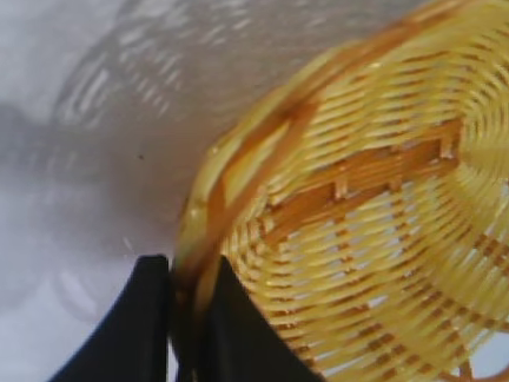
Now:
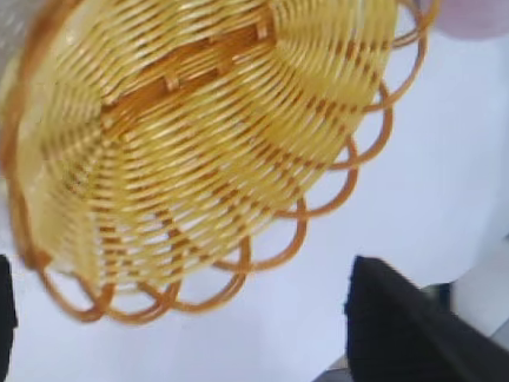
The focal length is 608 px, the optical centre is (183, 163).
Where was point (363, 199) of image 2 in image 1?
hidden
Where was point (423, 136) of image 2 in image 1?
hidden
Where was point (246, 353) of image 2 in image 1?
out of view
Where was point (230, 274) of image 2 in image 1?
out of view
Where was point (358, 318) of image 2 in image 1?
on the gripper
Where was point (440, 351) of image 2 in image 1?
on the gripper
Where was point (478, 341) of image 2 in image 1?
on the gripper
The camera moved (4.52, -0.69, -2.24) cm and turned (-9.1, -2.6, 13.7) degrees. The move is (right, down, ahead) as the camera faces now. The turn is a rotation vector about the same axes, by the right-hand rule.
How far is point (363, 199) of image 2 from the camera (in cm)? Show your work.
In image 1: hidden, so can't triangulate
Estimated depth ≈ 34.7 cm
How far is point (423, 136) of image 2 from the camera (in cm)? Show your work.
In image 1: hidden, so can't triangulate
Estimated depth ≈ 36.5 cm
